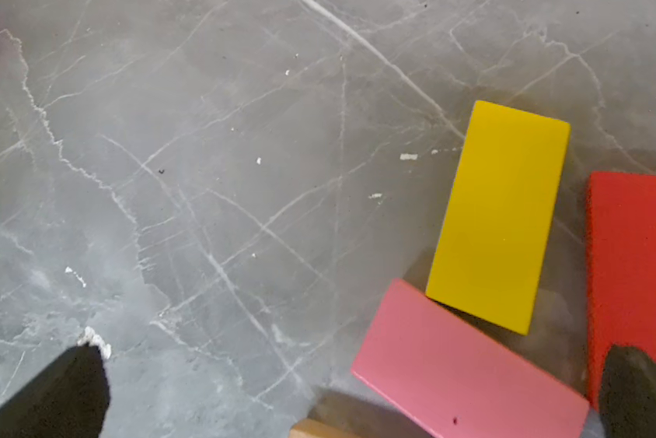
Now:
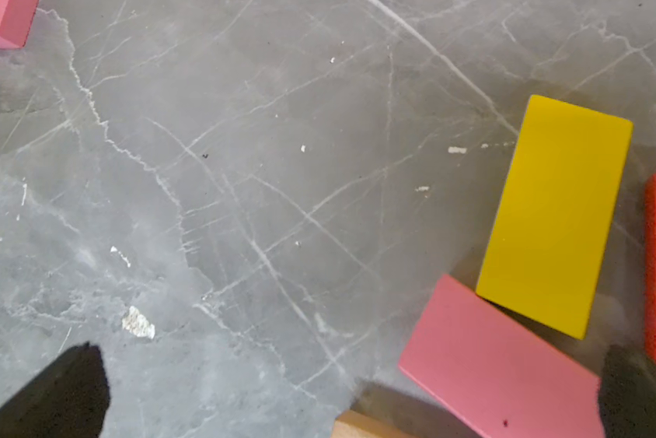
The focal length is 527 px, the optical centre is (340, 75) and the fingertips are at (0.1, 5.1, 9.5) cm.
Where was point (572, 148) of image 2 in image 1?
[515, 150]
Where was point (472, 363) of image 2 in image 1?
[423, 364]
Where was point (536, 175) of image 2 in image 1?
[482, 178]
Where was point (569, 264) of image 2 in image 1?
[513, 263]
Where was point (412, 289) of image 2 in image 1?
[366, 295]
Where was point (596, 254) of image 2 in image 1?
[538, 251]
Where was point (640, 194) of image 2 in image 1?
[580, 193]
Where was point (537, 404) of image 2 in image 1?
[485, 401]
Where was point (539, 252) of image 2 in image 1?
[485, 252]
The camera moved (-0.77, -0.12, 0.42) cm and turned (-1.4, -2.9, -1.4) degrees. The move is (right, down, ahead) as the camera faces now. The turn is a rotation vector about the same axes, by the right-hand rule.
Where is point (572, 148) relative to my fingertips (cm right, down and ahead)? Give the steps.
Match in image 1: (515, 150)
Lens distortion: small
Corrected for the turn = (515, 150) rotated by (1.4, 2.9, 1.4) degrees = (543, 143)
Disparity in x = 543 - 572 = -29 px
Pixels from centre = 543 - 340 = 203 px
Depth = (focal length · move right - pixels from centre · move ahead) / disparity = (527 · (-0.77) - 203 · 0.42) / (-29) = (-405.79 - 85.26) / (-29) = -491.05 / (-29) = 16.9 cm
Right of the camera = (x - centre x) · depth / focal length = (572 - 340) · 16.9 / 527 = 7.4 cm
Down from the camera = (y - centre y) · depth / focal length = (148 - 75) · 16.9 / 527 = 2.3 cm
Offset = (right, down, depth) - fingertips = (7.4, 2.3, 16.9) - (0.1, 5.1, 9.5) = (7.3, -2.8, 7.4) cm
If I closed now, would that point be between the fingertips? no
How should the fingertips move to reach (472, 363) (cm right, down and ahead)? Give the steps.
Match in image 1: (423, 364)
Lens distortion: small
Corrected for the turn = (423, 364) rotated by (1.4, 2.9, 1.4) degrees = (442, 352)
Disparity in x = 442 - 472 = -30 px
Pixels from centre = 442 - 340 = 102 px
Depth = (focal length · move right - pixels from centre · move ahead) / disparity = (527 · (-0.77) - 102 · 0.42) / (-30) = (-405.79 - 42.84) / (-30) = -448.63 / (-30) = 15.0 cm
Right of the camera ≈ 3.7 cm
Down from the camera ≈ 7.7 cm
Offset = (right, down, depth) - fingertips = (3.7, 7.7, 15.0) - (0.1, 5.1, 9.5) = (3.6, 2.6, 5.5) cm
If I closed now, would that point be between the fingertips? no
